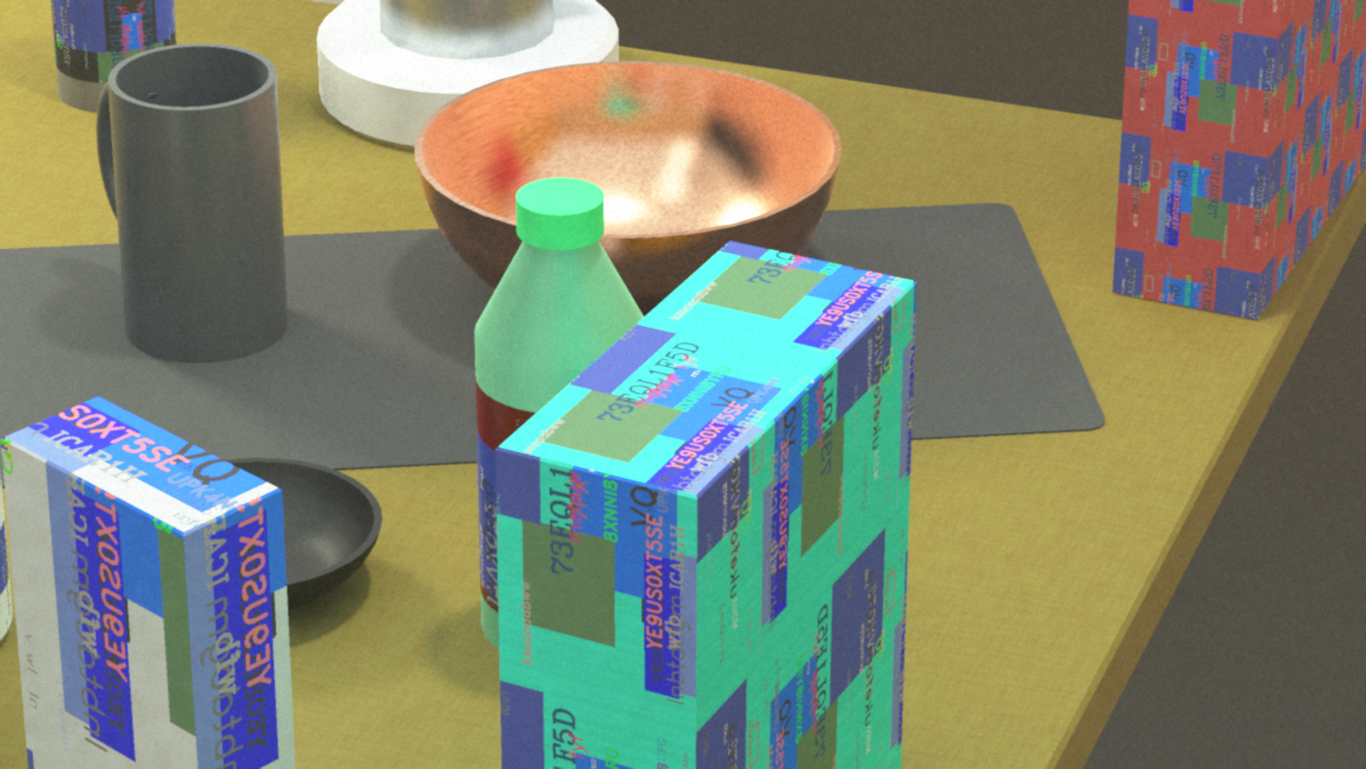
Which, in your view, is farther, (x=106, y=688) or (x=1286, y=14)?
(x=1286, y=14)

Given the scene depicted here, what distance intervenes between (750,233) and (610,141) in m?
0.16

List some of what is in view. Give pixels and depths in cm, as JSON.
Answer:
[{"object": "bowl", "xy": [641, 160], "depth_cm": 176.5}]

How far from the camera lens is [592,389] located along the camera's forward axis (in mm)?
1230

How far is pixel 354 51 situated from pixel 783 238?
0.978ft

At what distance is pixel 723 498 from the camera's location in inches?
46.86

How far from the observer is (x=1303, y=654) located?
288.2 centimetres

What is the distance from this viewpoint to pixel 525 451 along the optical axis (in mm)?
1196

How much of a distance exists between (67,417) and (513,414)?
0.22 metres

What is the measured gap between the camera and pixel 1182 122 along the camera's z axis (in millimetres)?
1672

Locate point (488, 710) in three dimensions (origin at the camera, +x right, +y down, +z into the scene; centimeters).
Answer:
(-6.7, 11.3, 143.1)

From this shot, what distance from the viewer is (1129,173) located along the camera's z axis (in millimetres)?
1692

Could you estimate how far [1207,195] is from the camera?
1.68 m

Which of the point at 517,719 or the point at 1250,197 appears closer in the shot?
the point at 517,719

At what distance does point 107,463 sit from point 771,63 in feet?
8.57

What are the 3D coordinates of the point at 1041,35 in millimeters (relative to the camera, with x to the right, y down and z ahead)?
(334, -325, 3859)

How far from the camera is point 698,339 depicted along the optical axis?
1.26 meters
